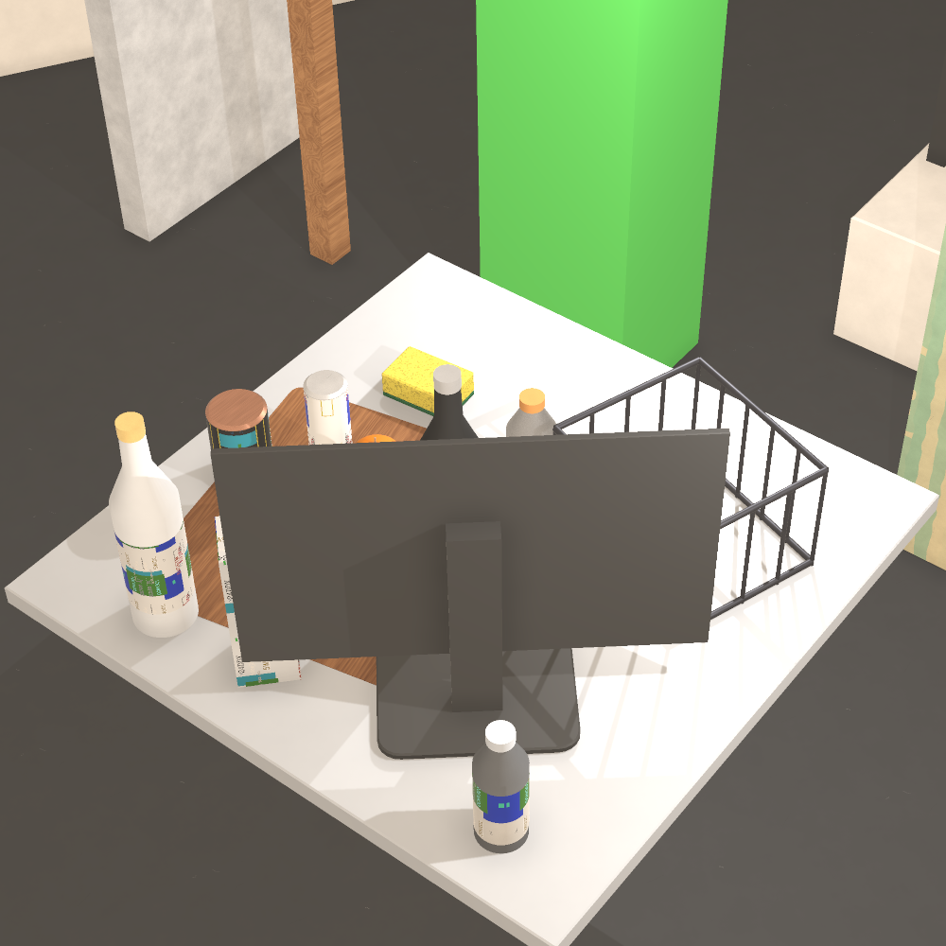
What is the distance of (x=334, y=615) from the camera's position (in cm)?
203.0

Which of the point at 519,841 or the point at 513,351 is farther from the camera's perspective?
the point at 513,351

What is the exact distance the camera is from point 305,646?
206.3 cm

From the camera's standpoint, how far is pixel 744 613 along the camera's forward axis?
2.219 meters

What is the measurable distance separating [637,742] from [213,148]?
7.538 ft

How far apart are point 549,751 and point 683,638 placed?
7.43 inches

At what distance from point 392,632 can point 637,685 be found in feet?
0.956

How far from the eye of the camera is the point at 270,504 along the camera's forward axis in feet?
6.270

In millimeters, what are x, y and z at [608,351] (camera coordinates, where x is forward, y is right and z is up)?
(2550, 179, 160)

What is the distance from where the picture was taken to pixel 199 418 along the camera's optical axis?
3.626 meters

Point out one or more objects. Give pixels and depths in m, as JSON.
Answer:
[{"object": "can", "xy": [327, 408], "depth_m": 2.306}, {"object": "bottle", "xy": [500, 790], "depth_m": 1.914}]

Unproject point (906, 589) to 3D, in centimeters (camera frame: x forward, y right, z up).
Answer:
(329.2, 73.8, -19.9)

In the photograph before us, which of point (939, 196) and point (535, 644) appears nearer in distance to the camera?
point (535, 644)

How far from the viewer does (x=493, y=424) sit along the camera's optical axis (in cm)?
245.3

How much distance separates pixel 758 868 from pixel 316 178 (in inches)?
65.30

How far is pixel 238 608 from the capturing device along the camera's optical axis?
2016 millimetres

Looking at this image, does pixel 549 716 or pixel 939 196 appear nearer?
pixel 549 716

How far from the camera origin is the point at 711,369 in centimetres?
228.2
